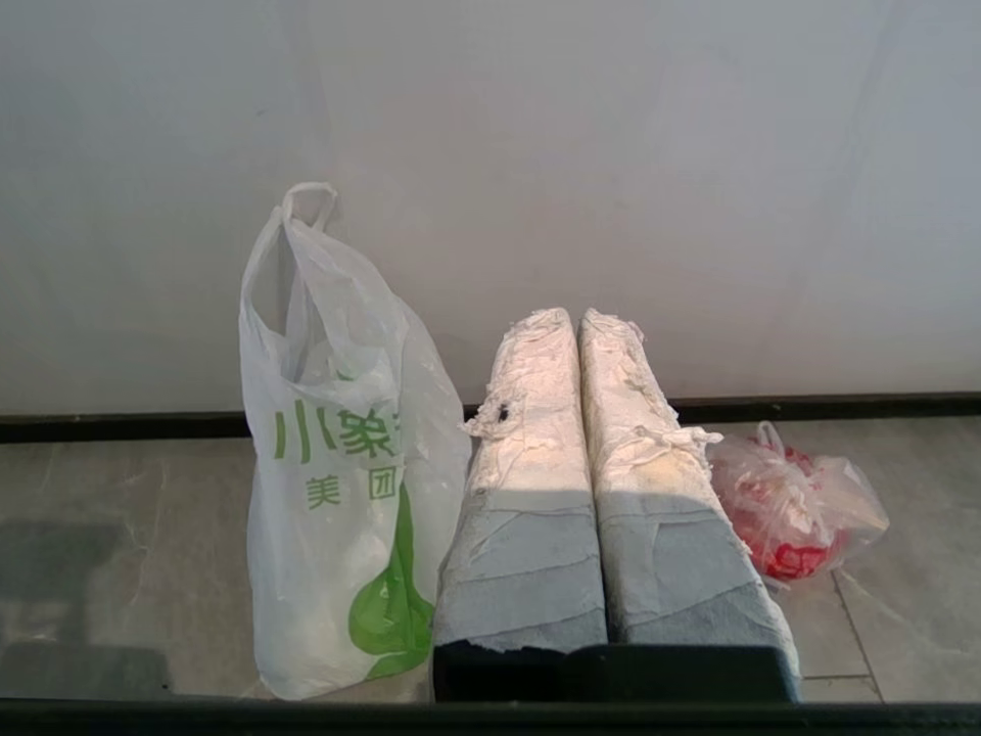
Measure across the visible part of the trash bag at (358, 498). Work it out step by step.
Actual span ≈ 42.6 cm
Opposite edges: (348, 247), (366, 680)
Apparent span = √((366 - 348)² + (680 - 247)²) = 433 px
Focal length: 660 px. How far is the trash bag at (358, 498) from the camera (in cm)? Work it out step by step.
Distance from the camera = focal length × actual span / apparent span = 660 × 42.6 / 433 = 64.9 cm
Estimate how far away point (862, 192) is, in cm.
70.6
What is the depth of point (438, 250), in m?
0.74
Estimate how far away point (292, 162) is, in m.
0.65
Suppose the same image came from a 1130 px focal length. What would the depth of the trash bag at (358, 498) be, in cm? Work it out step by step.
Distance from the camera = focal length × actual span / apparent span = 1130 × 42.6 / 433 = 111.2 cm
